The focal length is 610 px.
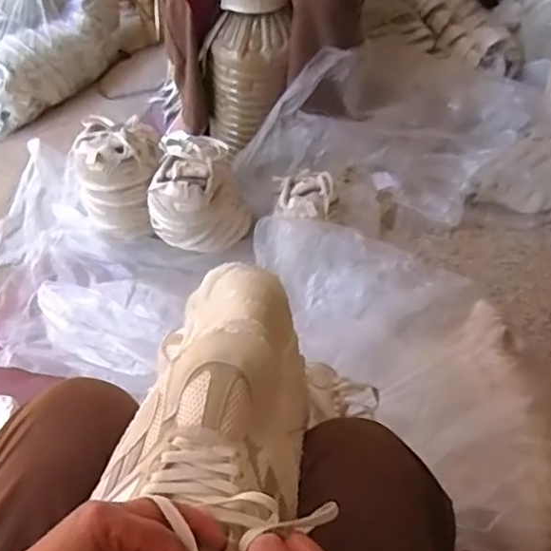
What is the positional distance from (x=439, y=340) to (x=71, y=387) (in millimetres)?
599

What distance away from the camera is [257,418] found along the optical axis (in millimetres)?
439

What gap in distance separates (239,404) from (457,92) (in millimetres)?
1104

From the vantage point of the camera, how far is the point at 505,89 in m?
1.316

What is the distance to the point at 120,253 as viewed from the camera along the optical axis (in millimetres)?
1163

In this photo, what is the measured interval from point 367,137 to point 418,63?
246mm

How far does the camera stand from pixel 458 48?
1425mm

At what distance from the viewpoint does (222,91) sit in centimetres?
122.0

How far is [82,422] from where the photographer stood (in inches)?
18.82

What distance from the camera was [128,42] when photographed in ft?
5.731

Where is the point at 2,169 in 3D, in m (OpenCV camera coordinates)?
(-0.655, -0.252, 1.450)

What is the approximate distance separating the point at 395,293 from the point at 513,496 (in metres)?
0.370

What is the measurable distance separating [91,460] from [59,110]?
1298mm

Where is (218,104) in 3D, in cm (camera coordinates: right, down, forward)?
(-11.7, -34.3, 126.3)

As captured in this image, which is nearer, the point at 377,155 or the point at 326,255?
the point at 326,255

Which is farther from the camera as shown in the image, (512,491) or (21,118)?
(21,118)

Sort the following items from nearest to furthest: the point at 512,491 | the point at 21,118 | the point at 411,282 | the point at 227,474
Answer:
the point at 227,474 → the point at 512,491 → the point at 411,282 → the point at 21,118

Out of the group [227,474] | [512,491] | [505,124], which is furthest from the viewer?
[505,124]

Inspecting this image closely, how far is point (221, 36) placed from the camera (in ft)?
3.765

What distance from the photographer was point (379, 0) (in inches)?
65.11

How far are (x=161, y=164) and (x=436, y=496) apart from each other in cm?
69.8

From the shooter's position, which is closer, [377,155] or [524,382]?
[524,382]

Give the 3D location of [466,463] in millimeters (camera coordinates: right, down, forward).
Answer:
(246, 243, 785)
